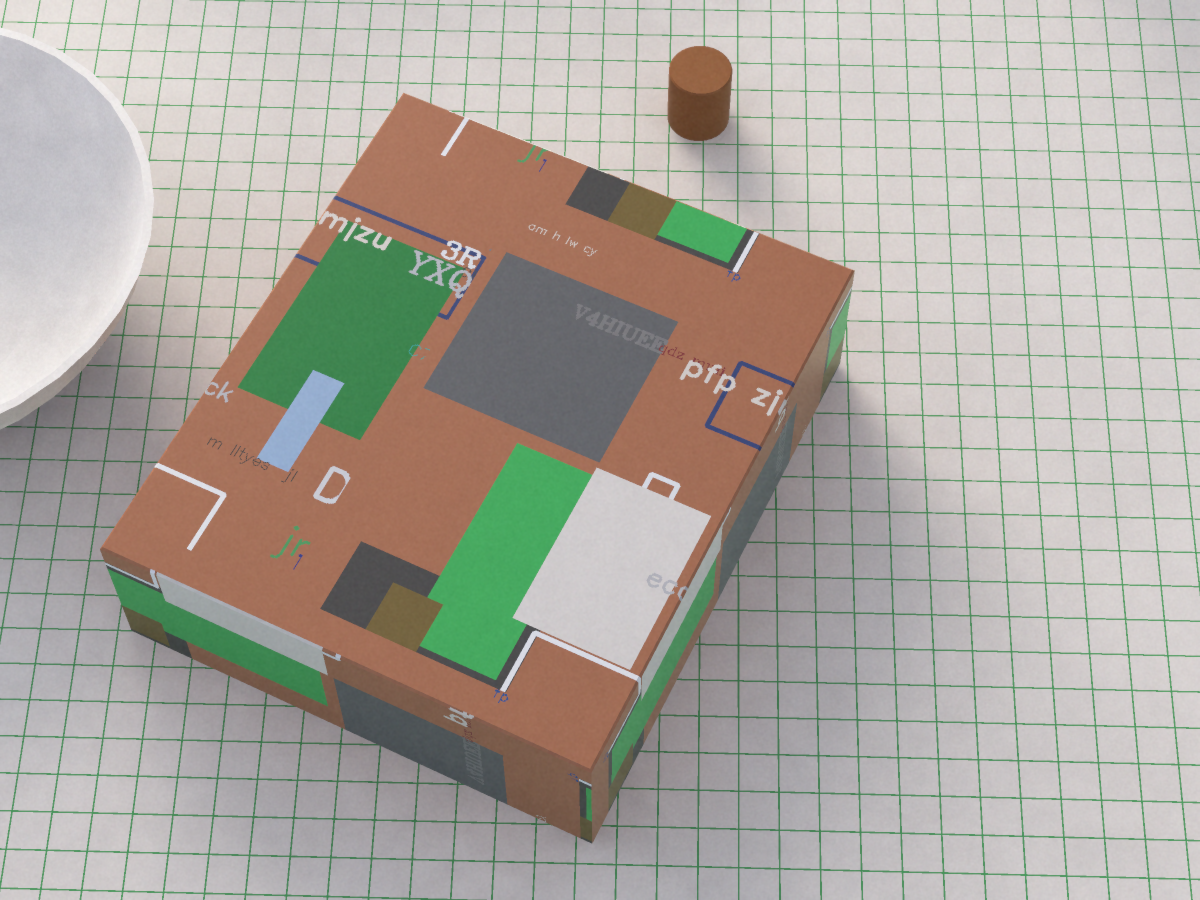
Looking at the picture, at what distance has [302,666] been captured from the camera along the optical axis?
751 millimetres

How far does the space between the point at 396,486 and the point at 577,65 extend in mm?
230

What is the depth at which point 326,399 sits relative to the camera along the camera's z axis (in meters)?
0.775

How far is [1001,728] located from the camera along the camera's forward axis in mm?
782

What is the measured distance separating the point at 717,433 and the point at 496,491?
73 millimetres

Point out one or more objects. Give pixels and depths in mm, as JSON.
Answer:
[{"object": "cylinder", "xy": [699, 93], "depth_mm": 876}]

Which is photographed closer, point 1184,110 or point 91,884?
point 91,884

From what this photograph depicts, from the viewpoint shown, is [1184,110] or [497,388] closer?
[497,388]

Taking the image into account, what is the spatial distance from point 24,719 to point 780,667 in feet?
0.808

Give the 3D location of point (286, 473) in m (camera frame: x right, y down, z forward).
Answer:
(-0.099, 0.007, 0.761)

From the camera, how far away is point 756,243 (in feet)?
2.639

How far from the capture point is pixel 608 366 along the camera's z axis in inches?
30.73

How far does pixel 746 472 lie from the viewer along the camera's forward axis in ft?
2.497

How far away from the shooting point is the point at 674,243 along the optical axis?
2.639ft

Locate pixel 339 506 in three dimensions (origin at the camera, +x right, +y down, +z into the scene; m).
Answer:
(-0.081, 0.018, 0.755)

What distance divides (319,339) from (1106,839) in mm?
298

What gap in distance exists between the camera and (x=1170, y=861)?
0.760m

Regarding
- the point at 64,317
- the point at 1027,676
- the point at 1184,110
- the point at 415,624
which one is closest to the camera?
the point at 415,624
